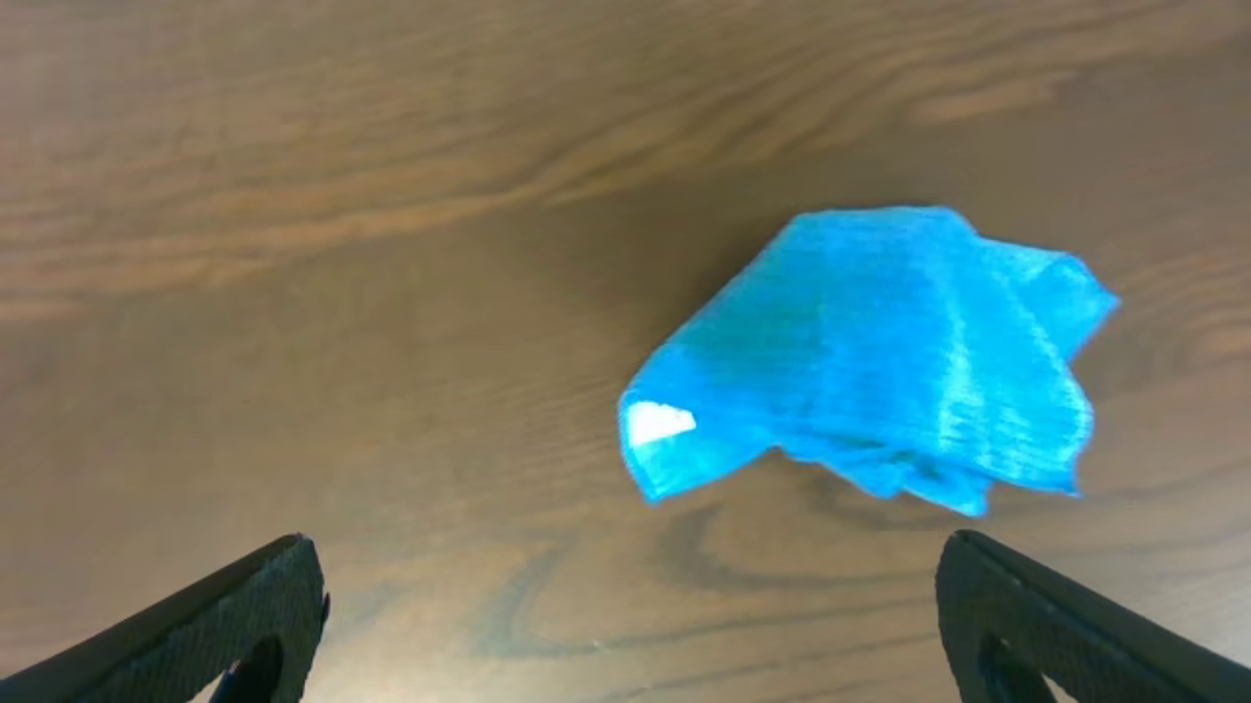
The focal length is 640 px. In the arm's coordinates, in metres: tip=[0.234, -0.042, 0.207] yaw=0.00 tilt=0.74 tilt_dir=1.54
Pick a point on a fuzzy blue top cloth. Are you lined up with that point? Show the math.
Fuzzy blue top cloth: at (874, 352)
Spot straight below the gripper: (611, 563)
Error right in the image ≈ 0.126 m
Error up in the image ≈ 0.097 m
Image right, in the arm's axes = (cos(yaw), sin(yaw)) = (cos(0.00), sin(0.00)) = (1.000, 0.000)
Image up, in the arm's axes = (-sin(yaw), cos(yaw)) = (0.000, 1.000)
Move = error right · image right + error up · image up = 0.126 · (1.000, 0.000) + 0.097 · (0.000, 1.000) = (0.126, 0.097) m
Target = tip + move = (0.234, -0.042) + (0.126, 0.097) = (0.360, 0.055) m
Distance to move = √(0.126² + 0.097²) = 0.159 m
Lined up (within 0.02 m)? 0.159 ≥ 0.02, so no
